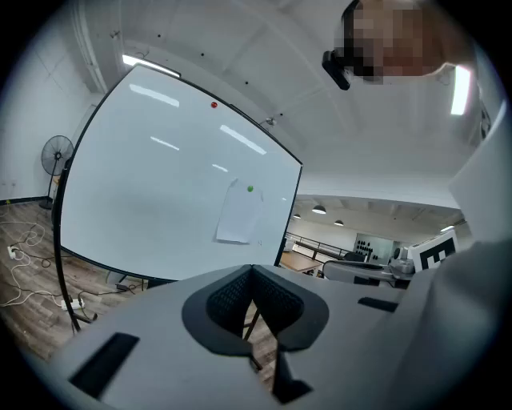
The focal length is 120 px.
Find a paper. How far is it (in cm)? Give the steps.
Location: (242, 208)
Opposite edges: (233, 241), (249, 183)
Apparent size = sqrt((249 - 233)**2 + (241 - 183)**2) = 60 px
Actual size ~ 29.9 cm
Depth = focal length * actual size / apparent size = 120 * 29.9 / 60 = 59.8 cm
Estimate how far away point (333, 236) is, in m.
4.92
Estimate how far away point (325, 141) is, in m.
2.77
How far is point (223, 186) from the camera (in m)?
0.52
